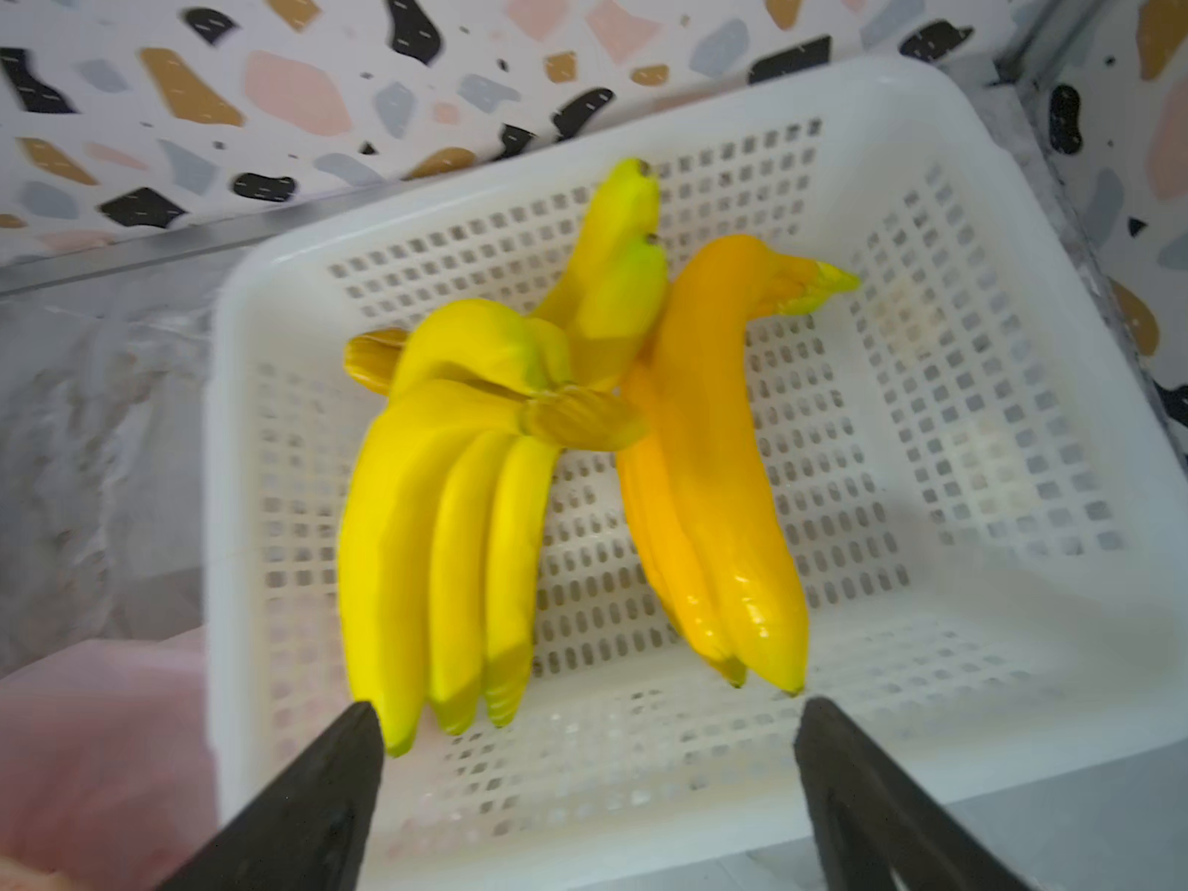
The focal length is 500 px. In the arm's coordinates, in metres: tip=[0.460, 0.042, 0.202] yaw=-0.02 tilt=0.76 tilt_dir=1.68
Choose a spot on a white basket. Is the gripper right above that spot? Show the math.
White basket: pixel (222, 539)
Going straight down, the gripper lands at: (637, 647)
Offset right in the picture ~ -0.163 m
Offset up in the picture ~ 0.044 m
Picture right, in the arm's axes = (cos(yaw), sin(yaw)) = (cos(-0.02), sin(-0.02)) = (1.000, -0.020)
Picture up, in the arm's axes = (-sin(yaw), cos(yaw)) = (0.020, 1.000)
Move = offset right * picture right + offset up * picture up = -0.163 * (1.000, -0.020) + 0.044 * (0.020, 1.000) = (-0.162, 0.047) m
Goal = tip + move = (0.460, 0.042) + (-0.162, 0.047) = (0.298, 0.089) m
Distance to move = sqrt((-0.162)**2 + 0.047**2) = 0.169 m
Lined up (within 0.02 m)? 0.169 >= 0.02, so no
